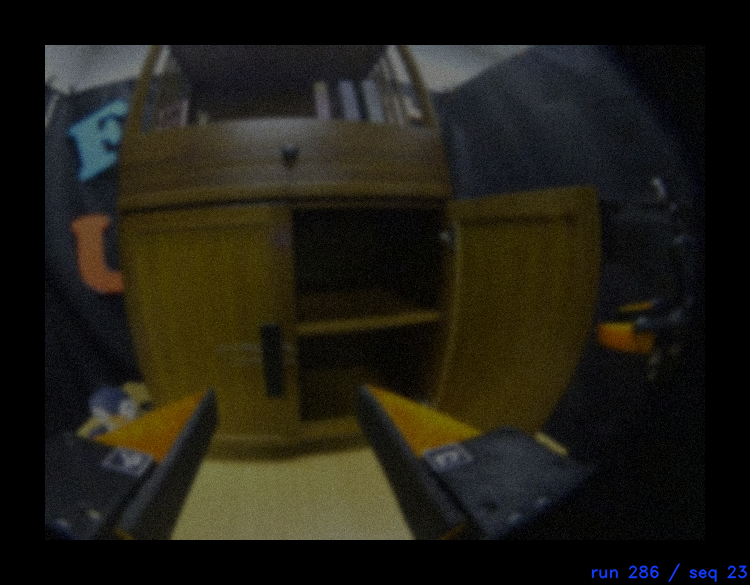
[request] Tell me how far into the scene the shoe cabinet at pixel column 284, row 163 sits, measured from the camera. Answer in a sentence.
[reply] The camera is separated from the shoe cabinet at pixel column 284, row 163 by 13.4 inches.
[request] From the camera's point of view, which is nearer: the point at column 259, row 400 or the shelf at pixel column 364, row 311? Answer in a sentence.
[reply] Between the point at column 259, row 400 and the shelf at pixel column 364, row 311, the lens is nearest to the point at column 259, row 400.
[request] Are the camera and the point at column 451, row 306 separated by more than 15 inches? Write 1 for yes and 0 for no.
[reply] 1
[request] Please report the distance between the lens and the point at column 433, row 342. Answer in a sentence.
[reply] The point at column 433, row 342 sits 20.7 inches from the camera.
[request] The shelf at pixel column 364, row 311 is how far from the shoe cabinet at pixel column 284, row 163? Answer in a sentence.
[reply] The segment joining the shoe cabinet at pixel column 284, row 163 and the shelf at pixel column 364, row 311 has a length of 12.5 inches.
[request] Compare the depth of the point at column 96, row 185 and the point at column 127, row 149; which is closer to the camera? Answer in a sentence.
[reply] Weighing the point at column 96, row 185 against the point at column 127, row 149 for camera distance, the nearer is the point at column 127, row 149.
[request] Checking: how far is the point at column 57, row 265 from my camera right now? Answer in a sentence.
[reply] The point at column 57, row 265 sits 16.9 inches from the camera.
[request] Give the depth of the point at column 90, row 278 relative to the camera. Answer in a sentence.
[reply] The point at column 90, row 278 is at a depth of 20.6 inches.
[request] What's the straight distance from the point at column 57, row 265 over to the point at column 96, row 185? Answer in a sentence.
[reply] The distance separating the point at column 57, row 265 and the point at column 96, row 185 is roughly 13.1 inches.
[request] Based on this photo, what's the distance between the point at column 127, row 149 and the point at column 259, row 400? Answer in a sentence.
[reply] The point at column 127, row 149 and the point at column 259, row 400 are 20.6 inches apart.
